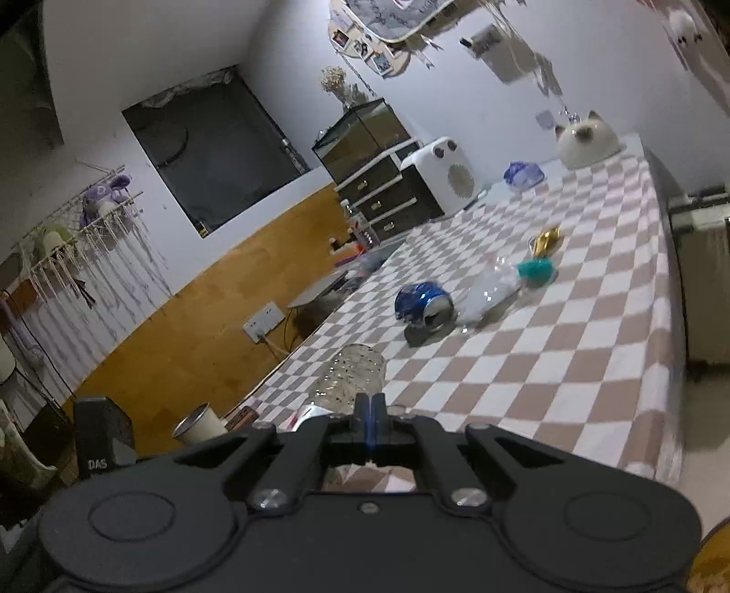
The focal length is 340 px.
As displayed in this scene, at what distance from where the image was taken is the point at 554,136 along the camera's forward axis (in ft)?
2.691

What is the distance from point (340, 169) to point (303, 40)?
641mm

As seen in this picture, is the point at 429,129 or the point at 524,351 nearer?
the point at 524,351

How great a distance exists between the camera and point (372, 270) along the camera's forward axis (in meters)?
1.182

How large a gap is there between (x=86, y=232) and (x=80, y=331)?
0.363 meters

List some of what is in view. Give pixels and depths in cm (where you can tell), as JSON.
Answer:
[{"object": "bottle", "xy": [354, 374]}, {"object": "paper cup", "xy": [201, 424], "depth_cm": 43.2}]

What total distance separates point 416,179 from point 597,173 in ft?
1.654

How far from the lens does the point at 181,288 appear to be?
114.0cm

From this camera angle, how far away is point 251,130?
4.674ft

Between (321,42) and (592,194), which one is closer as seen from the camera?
(592,194)

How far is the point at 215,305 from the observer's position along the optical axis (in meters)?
1.208

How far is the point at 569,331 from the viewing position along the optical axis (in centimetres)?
29.2

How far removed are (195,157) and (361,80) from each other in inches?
31.27

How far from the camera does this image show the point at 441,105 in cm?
98.7

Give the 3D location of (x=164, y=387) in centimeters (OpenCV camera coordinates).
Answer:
(-77.6, 26.6, 107.5)

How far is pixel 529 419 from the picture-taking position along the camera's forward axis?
0.800 feet

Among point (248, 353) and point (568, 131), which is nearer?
point (568, 131)

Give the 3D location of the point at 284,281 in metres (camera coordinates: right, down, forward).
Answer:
(-0.365, -0.146, 1.374)
